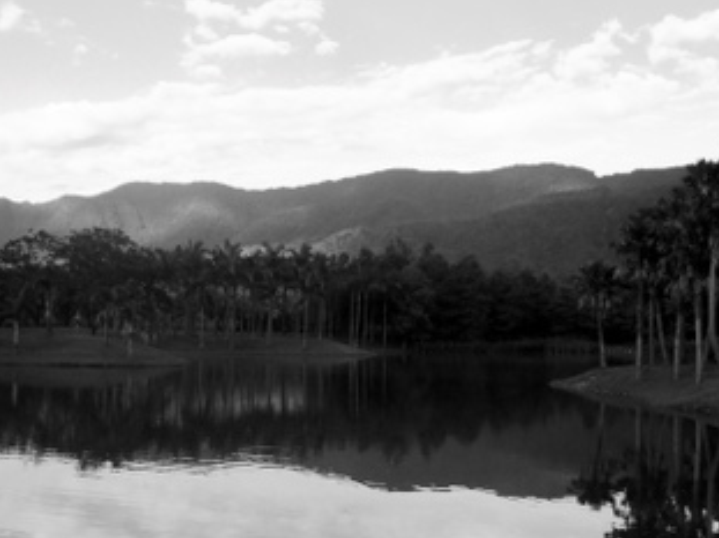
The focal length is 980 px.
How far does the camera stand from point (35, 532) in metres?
29.2

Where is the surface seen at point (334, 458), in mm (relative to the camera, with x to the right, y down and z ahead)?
(-1246, 9283, 47786)

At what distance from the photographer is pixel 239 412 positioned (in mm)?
71441

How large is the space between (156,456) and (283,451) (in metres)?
6.49

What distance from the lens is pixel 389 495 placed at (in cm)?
3760

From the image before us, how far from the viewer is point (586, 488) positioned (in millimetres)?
39652

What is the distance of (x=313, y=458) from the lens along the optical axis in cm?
4774

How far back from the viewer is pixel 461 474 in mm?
43349

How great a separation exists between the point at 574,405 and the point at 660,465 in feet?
113

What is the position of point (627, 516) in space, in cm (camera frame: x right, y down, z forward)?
(916, 847, 3350)

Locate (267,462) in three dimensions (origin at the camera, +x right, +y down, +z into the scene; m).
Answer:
(-4.32, 9.09, 45.63)

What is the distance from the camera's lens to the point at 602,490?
1538 inches

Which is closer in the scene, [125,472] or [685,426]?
[125,472]

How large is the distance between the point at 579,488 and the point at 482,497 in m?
4.85

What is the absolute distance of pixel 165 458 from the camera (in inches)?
1840

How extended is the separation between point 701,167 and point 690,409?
20193mm

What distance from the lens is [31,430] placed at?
56.3m

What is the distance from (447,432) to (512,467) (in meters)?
14.3

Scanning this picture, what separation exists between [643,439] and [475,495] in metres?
20.9
